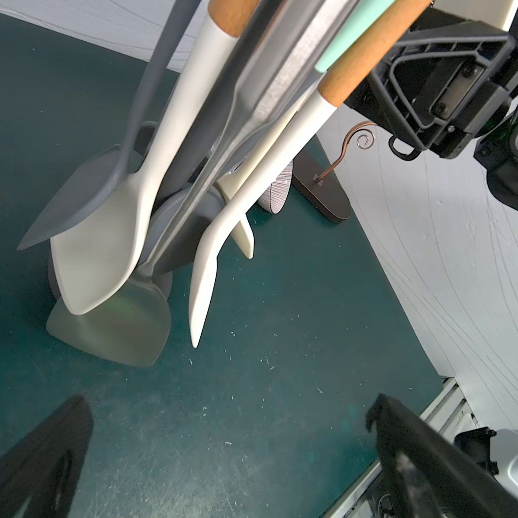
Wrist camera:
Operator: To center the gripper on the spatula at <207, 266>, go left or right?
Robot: I'm going with left.
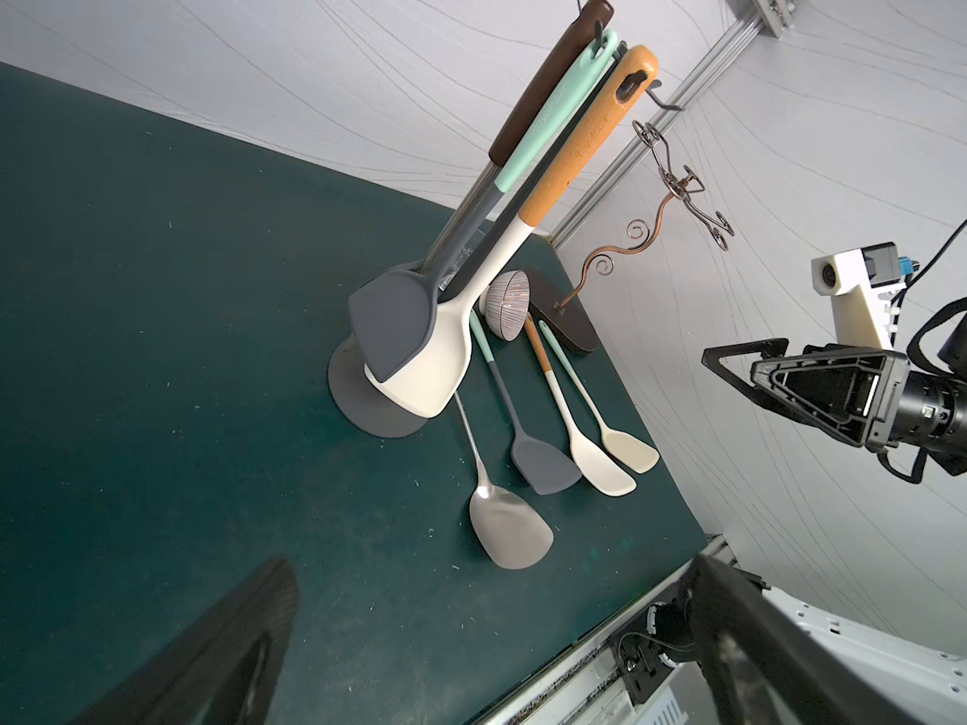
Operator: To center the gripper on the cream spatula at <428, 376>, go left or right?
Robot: I'm going with left.
